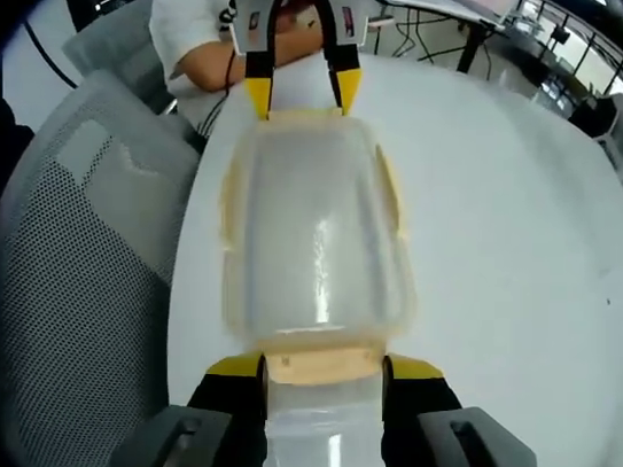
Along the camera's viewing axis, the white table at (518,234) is 7.8in out.
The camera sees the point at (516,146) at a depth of 10.4in.
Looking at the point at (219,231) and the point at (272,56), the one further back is the point at (219,231).
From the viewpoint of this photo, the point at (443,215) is 8.3in away.
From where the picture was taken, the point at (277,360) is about 4.3in away.
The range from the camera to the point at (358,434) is 5.2in.
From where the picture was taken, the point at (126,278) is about 6.9in away.
